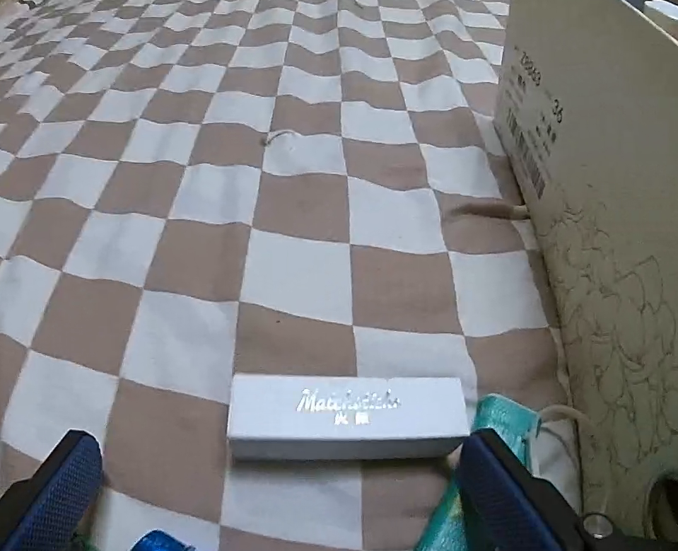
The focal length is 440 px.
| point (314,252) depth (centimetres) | 16.9 |
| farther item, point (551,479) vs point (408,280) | point (408,280) |
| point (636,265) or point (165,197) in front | point (636,265) |
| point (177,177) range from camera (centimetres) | 19.4 |
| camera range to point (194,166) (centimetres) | 19.9 |
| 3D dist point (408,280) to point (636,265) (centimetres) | 8.4 |
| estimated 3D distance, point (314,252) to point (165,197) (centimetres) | 7.5 |
